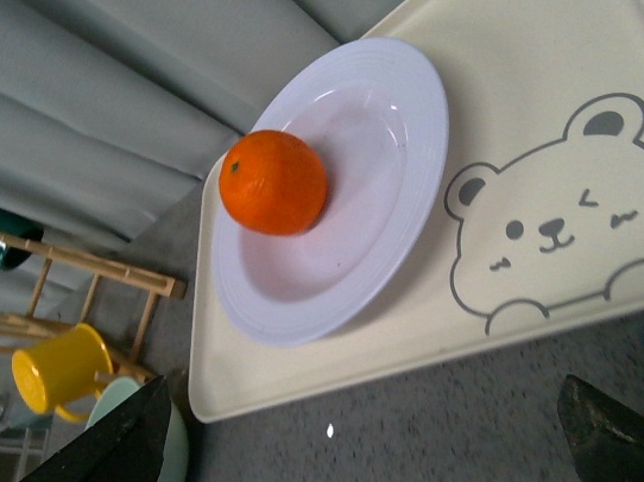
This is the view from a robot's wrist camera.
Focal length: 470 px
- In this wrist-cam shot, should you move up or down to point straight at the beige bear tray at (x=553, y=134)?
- Up
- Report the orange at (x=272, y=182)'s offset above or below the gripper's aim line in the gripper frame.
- Down by 3.0 cm
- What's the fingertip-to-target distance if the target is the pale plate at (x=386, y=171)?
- 24.3 cm
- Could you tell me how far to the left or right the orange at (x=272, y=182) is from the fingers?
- Left by 3.7 cm
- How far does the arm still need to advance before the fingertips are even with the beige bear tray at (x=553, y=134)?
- 16.9 cm
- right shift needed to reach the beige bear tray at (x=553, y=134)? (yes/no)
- Yes
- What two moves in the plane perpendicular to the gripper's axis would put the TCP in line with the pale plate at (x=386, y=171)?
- Right by 3.9 cm; down by 2.6 cm
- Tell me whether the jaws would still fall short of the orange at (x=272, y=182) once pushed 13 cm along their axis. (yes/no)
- Yes
